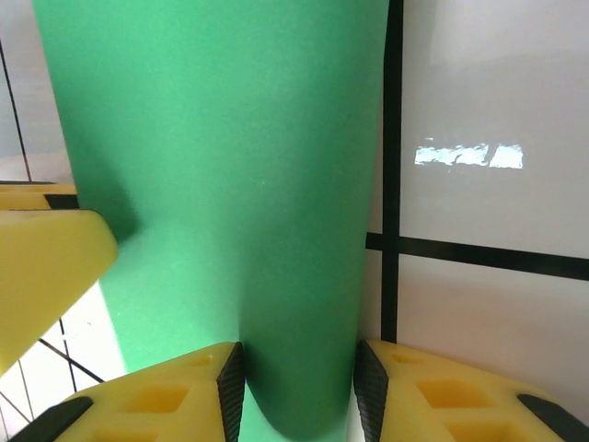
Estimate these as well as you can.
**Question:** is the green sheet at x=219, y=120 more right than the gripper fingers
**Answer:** no

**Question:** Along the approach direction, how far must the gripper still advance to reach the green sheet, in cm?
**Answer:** Roughly 2.2 cm.

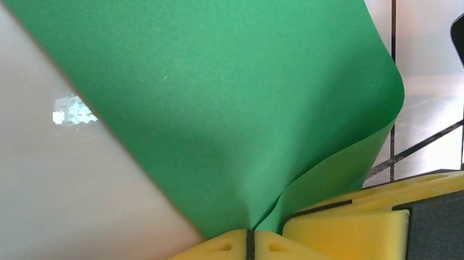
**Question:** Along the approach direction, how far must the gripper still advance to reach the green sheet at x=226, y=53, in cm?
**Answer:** Roughly 1.6 cm.

